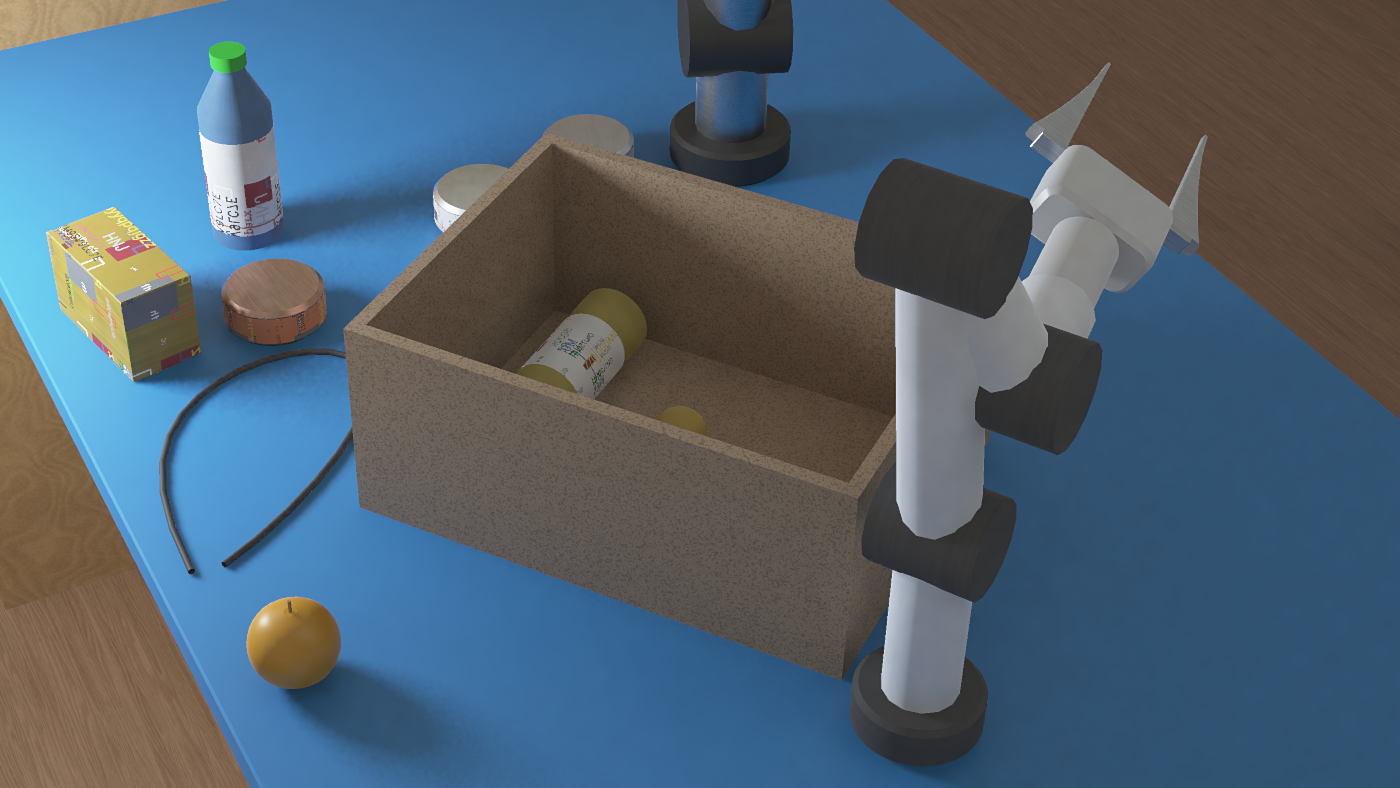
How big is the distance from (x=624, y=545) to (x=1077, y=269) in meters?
0.405

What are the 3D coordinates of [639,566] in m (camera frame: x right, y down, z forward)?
(-0.043, 0.124, 1.622)

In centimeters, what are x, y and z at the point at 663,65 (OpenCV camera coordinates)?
(-3.6, -32.8, 225.8)

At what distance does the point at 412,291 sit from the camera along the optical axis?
167.6 centimetres

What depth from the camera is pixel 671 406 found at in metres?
1.827

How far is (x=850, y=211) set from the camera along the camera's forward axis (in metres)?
2.061

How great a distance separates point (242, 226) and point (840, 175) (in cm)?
55.0

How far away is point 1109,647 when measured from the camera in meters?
1.627

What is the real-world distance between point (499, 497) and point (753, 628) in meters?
0.210

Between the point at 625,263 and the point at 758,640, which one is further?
the point at 625,263

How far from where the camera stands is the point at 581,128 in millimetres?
2095

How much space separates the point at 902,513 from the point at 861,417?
40.1 cm

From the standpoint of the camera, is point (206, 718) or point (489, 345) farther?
point (206, 718)

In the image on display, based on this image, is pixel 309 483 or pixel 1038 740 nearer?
pixel 1038 740

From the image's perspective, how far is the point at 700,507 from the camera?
156.0cm

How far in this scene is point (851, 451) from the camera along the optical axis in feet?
5.867

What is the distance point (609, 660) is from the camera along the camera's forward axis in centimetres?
160.5
